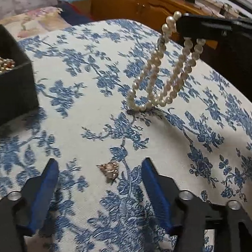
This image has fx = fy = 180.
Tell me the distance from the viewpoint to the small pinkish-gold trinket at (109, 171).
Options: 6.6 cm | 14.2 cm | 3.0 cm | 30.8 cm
14.2 cm
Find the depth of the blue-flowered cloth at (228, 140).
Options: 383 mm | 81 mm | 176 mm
176 mm
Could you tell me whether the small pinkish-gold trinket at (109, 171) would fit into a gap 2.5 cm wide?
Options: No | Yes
Yes
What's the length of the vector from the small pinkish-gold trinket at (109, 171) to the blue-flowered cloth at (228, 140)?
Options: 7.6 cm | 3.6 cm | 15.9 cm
15.9 cm
